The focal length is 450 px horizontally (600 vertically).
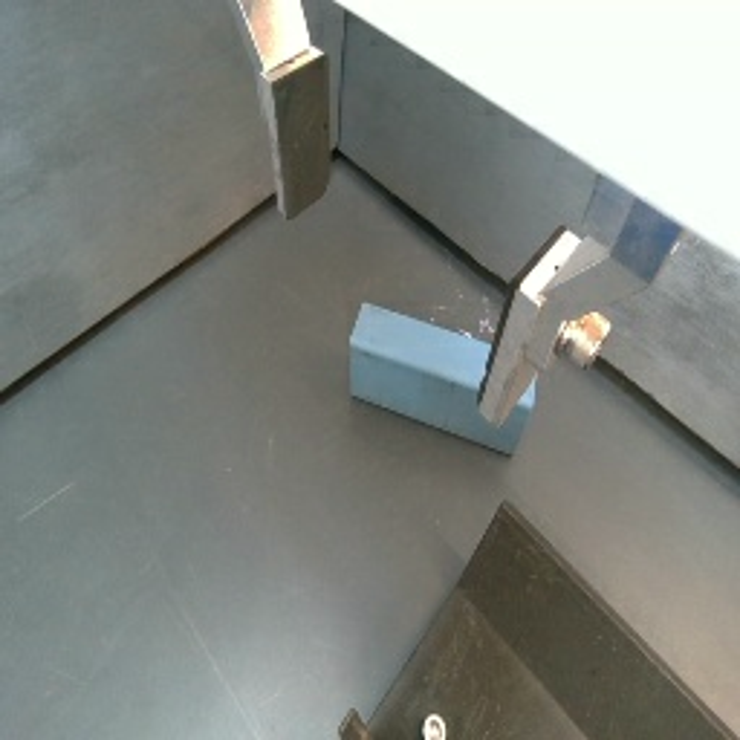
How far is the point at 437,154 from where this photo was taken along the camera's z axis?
0.34 meters

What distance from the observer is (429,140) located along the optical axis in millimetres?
345

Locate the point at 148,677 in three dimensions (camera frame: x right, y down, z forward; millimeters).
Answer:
(-99, 106, 208)

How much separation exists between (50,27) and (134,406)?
183mm

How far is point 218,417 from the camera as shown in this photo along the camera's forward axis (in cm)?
27.3

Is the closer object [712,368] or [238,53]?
[712,368]

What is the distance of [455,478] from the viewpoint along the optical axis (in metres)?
0.26

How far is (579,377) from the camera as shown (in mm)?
288

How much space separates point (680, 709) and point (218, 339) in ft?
0.91

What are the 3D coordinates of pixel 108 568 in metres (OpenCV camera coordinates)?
(-0.131, 0.075, 0.231)

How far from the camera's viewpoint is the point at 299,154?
16.3 cm

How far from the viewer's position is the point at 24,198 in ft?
0.90

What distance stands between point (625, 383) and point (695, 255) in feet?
0.22

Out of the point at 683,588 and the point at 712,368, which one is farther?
the point at 712,368

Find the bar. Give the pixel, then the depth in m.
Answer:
(437, 371), 0.240 m

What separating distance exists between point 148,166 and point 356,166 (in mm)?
165

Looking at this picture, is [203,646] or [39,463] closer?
[203,646]

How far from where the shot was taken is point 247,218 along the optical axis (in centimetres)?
35.7
